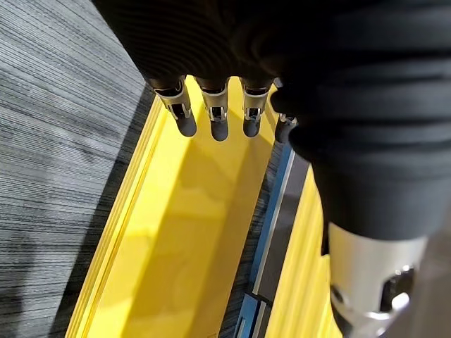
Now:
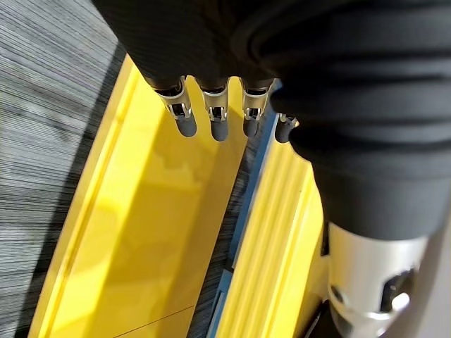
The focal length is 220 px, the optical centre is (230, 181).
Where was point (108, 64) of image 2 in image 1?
[140, 94]
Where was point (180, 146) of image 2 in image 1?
[206, 169]
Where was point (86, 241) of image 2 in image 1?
[116, 265]
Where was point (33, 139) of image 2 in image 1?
[71, 165]
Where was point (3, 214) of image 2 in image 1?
[39, 237]
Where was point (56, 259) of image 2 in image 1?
[88, 283]
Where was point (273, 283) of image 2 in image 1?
[317, 321]
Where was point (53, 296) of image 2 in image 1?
[84, 320]
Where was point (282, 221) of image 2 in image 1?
hidden
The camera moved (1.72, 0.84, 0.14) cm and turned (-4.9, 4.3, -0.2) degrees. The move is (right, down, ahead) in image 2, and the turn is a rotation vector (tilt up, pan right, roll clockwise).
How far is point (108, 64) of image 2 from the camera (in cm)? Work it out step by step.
In image 1: (140, 94)
Lens distortion: small
Corrected for the turn = (140, 94) rotated by (4.9, -4.3, 0.2) degrees = (116, 67)
Shift in x = 116 - 108 = 8 px, too small to triangulate
Depth: about 46.6 cm
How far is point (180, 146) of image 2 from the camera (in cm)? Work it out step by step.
In image 1: (206, 169)
Lens distortion: small
Corrected for the turn = (206, 169) rotated by (4.9, -4.3, 0.2) degrees = (189, 150)
Shift in x = 189 - 180 = 9 px, too small to triangulate
Depth: about 44.9 cm
